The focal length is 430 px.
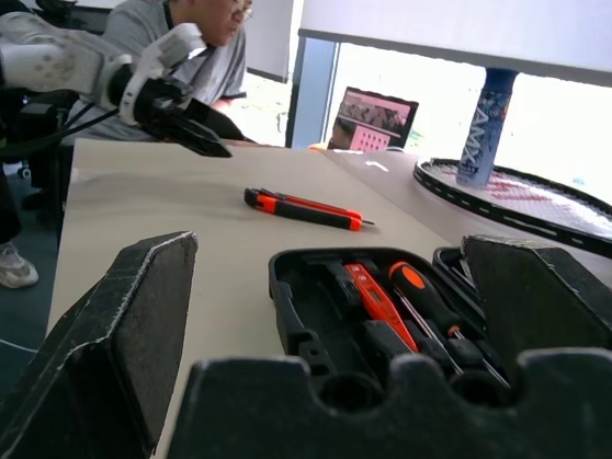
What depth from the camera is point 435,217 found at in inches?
21.29

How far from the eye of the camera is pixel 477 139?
2.031 ft

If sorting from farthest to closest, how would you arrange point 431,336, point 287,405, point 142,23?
point 142,23, point 431,336, point 287,405

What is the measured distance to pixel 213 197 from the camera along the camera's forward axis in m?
0.470

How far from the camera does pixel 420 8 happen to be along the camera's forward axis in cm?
96.0

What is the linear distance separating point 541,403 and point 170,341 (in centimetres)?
6.0

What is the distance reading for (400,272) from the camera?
32.9 centimetres

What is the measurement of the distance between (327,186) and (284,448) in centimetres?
55.5

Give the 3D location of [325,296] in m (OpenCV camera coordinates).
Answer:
(0.014, 0.048, 0.312)

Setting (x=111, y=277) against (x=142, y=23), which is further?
(x=142, y=23)

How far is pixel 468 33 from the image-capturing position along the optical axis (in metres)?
0.845

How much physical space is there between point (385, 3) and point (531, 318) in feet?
3.832

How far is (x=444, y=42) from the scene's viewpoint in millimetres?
896

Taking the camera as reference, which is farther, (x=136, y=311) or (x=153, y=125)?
(x=153, y=125)

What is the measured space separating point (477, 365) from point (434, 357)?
2.5 centimetres

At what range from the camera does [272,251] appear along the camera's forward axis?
389 millimetres

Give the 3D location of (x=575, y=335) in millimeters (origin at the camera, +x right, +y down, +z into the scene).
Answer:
(40, 16, 65)

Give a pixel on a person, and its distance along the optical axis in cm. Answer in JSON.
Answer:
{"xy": [217, 8], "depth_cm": 97.2}
